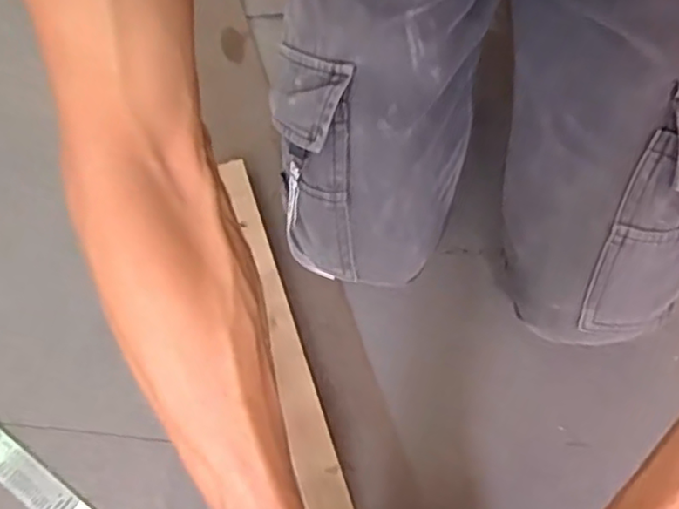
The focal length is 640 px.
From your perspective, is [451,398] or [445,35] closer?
[445,35]

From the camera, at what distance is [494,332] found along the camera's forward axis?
0.56 metres

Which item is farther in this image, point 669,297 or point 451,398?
point 451,398

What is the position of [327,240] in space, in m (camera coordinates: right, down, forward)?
(-0.010, -0.009, 0.497)

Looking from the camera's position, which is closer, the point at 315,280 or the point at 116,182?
the point at 116,182

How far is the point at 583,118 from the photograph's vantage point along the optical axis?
451mm

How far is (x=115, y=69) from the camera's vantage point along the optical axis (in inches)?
9.64

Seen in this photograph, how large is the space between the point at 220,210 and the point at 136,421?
25.9cm

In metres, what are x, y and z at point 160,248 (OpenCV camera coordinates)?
(-0.080, -0.002, 0.282)

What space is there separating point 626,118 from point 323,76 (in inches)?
7.88

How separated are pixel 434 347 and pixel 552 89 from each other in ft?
0.72

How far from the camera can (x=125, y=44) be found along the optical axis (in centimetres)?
23.9

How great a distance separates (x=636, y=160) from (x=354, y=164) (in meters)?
0.18

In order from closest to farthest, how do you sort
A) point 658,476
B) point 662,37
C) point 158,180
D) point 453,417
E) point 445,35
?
point 658,476
point 158,180
point 662,37
point 445,35
point 453,417

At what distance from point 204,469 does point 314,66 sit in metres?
0.29

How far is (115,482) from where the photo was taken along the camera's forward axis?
1.514ft

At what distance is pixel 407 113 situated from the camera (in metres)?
0.46

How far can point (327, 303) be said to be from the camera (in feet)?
1.79

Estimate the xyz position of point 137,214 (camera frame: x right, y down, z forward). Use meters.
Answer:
(-0.088, -0.017, 0.278)

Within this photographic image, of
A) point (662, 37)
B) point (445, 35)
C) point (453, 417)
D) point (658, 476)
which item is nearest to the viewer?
point (658, 476)

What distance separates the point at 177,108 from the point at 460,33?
0.870 ft

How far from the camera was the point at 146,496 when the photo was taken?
46.2 centimetres

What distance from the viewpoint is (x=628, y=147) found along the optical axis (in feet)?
1.43
